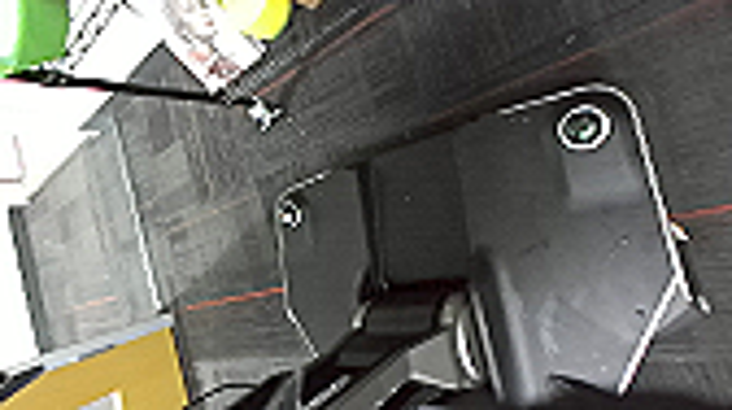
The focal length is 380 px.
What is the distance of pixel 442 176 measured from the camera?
649mm

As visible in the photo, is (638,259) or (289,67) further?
(289,67)

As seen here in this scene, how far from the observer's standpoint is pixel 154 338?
1.634m

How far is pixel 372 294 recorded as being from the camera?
67.5cm

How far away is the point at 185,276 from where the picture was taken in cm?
166.8

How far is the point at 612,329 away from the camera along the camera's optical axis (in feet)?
1.544

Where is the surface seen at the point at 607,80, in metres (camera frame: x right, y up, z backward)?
(0.465, 0.236, -0.696)

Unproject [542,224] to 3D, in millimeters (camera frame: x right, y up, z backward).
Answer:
(255, -22, -518)

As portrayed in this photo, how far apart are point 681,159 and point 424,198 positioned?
1.450 feet

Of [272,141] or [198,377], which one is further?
[198,377]

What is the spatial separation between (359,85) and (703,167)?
28.68 inches

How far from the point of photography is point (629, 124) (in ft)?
1.507

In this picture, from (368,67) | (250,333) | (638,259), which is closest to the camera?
(638,259)

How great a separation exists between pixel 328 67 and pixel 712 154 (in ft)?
2.763

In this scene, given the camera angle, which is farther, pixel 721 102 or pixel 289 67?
pixel 289 67

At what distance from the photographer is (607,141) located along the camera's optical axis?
1.552 ft

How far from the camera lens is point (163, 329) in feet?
5.473

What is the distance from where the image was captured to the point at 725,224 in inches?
24.39

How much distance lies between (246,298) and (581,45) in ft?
4.101

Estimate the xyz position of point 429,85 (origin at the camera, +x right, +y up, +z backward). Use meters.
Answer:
(0.173, 0.291, -0.894)

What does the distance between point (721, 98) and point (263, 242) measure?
1177mm

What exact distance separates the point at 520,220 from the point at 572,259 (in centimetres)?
8.2

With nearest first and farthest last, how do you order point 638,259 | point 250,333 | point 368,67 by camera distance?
point 638,259 < point 368,67 < point 250,333
